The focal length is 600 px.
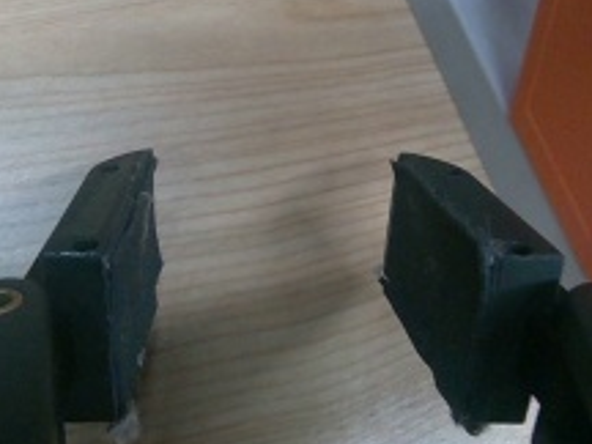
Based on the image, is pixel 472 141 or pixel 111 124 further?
pixel 472 141

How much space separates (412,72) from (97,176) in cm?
8.1

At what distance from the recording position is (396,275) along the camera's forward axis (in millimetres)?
103

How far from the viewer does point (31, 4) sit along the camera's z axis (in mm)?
115

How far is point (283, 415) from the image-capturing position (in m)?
0.105

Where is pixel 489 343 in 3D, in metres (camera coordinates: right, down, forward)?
(0.023, 0.015, 0.078)

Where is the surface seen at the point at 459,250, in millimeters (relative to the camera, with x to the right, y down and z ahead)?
(20, 4, 79)

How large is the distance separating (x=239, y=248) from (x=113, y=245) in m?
0.043

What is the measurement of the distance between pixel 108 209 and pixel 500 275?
4.9 cm

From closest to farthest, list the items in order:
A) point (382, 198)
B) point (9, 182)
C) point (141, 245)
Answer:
point (141, 245) < point (9, 182) < point (382, 198)

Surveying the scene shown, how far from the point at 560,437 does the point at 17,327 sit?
0.062 meters

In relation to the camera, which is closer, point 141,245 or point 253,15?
point 141,245

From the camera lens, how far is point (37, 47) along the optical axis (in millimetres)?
112

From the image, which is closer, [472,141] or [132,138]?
[132,138]

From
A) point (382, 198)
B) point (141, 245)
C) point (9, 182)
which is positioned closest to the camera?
point (141, 245)

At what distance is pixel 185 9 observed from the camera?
0.125 meters

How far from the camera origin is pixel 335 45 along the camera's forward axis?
0.437 ft

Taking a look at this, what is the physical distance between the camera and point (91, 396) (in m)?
0.072

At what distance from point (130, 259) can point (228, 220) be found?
0.038 metres

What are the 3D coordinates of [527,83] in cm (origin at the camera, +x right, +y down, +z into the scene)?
(4.3, -2.6, 11.8)

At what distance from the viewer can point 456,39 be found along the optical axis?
0.133m

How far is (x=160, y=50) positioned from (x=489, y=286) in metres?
0.081

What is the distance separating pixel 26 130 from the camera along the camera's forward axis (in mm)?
107
